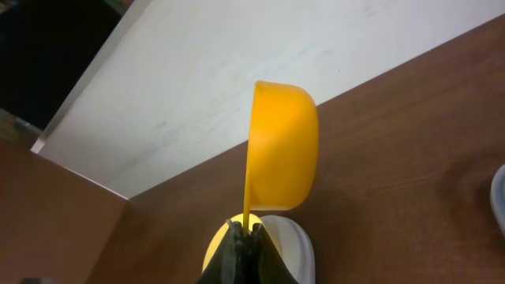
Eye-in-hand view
Longest side of the scoop @ (282, 147) — how long?
[a] 55 mm
[b] 17 mm
[c] 30 mm
[d] 9 mm

a

